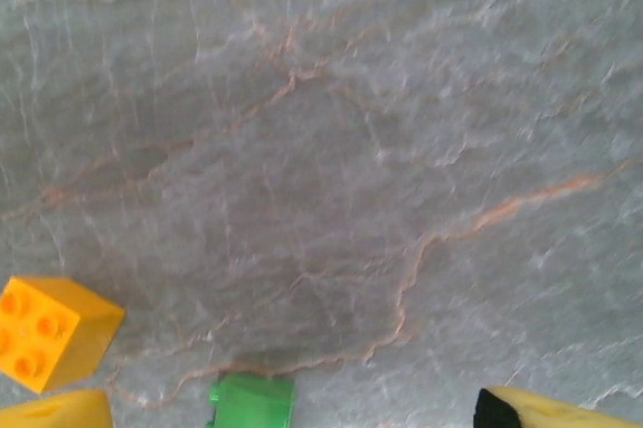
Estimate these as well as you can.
A tool is carried from the orange brick @ (45, 332) straight over to the green brick @ (252, 427). Does it head right or left in the picture?
A) right
B) left
Answer: A
If this photo were printed on thin paper, held up to a light and viewed from the back, on which side would the orange brick @ (45, 332) be: right or left?
A) left
B) right
Answer: B
